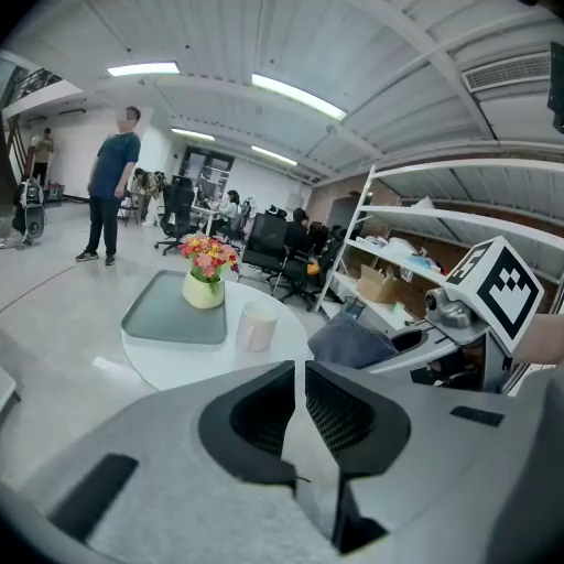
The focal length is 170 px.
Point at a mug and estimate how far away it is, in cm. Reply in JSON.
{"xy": [258, 327], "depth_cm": 33.4}
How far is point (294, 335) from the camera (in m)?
0.47
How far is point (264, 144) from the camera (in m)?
3.36
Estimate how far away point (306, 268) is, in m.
2.04
